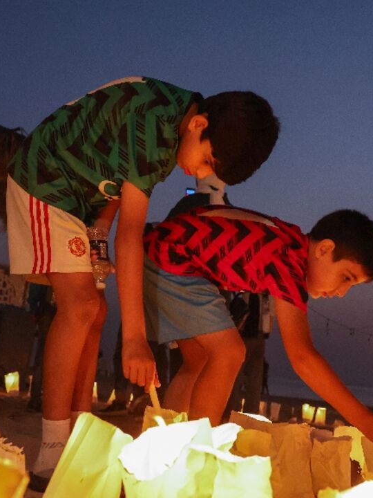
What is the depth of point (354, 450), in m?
2.639
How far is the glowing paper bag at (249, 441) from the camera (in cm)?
203.9
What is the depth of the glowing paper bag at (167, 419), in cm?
190.2
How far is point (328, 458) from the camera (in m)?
2.135
